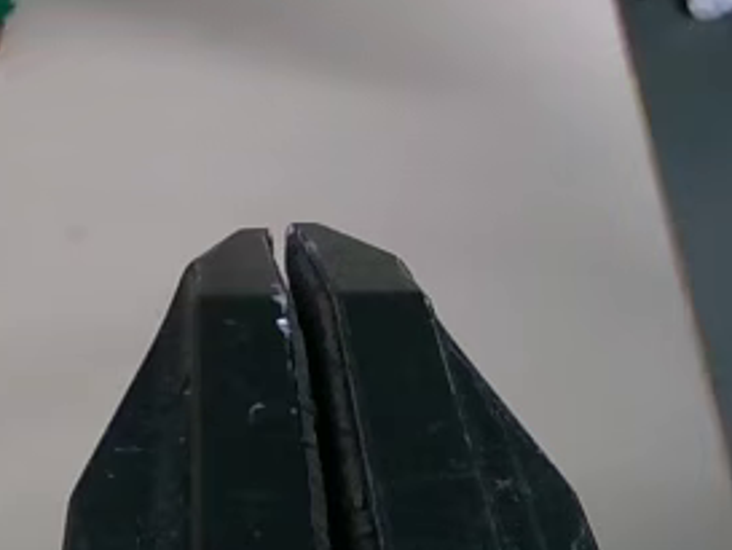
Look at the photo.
What's the depth of pixel <298, 387> in this frame? Answer: 7.0 centimeters
is pixel <277, 422> closer than 20 centimeters to the camera Answer: yep
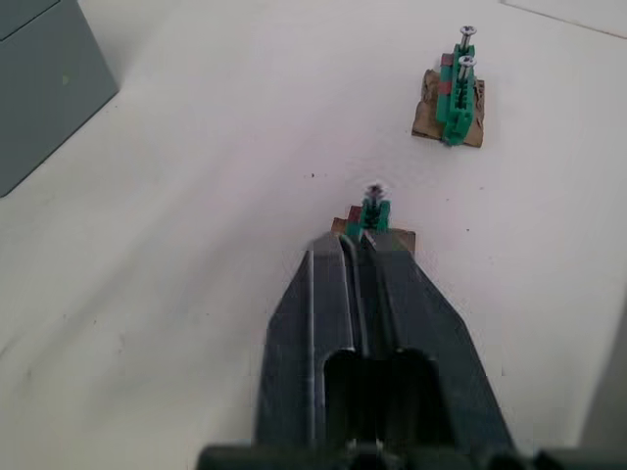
What's the depth of pixel <380, 218> in this frame? Answer: 11.2 centimeters
is pixel <524, 394> closer than 20 centimeters to the camera Answer: yep
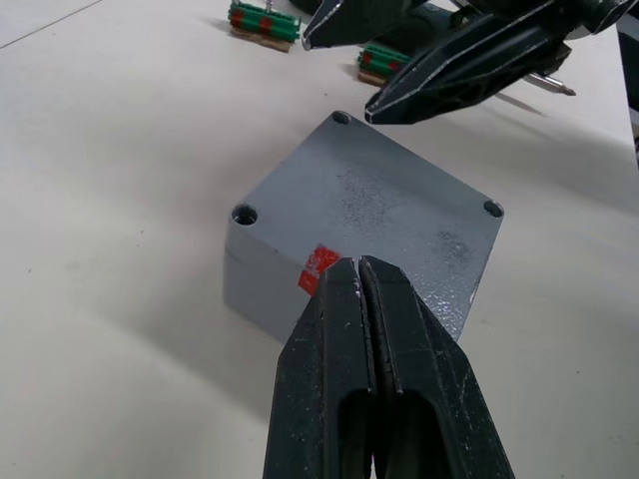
What's the depth of pixel <553, 173> in this frame? Answer: 25.9 centimeters
is pixel <519, 71> closer than 10 centimeters to the camera Answer: nope
